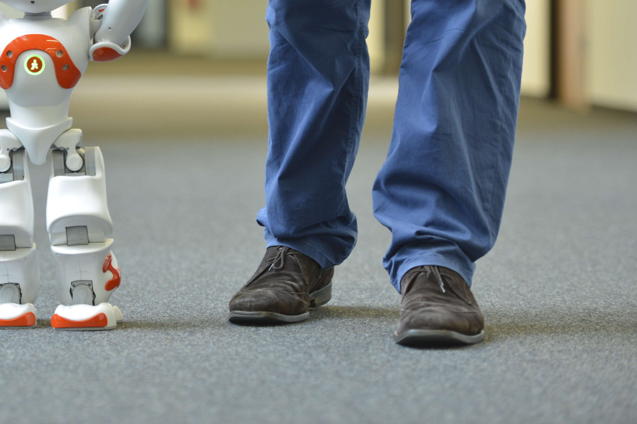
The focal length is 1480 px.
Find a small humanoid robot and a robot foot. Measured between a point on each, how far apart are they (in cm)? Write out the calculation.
Small humanoid robot: at (36, 123), depth ≈ 214.1 cm
Robot foot: at (85, 317), depth ≈ 213.0 cm
Difference in the image plane ≈ 28.8 cm
Depth difference = 214.1 − 213.0 = 1.1 cm
Straight-line distance = √(difference in the image plane² + depth difference²) = √(28.8² + 1.1²) = 28.8 cm
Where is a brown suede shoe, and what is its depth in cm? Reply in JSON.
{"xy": [282, 289], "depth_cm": 216.3}
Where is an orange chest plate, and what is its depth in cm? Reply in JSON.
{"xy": [38, 45], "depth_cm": 212.7}
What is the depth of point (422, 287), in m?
2.047
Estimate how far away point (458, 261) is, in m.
2.070
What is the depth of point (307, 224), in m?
2.232
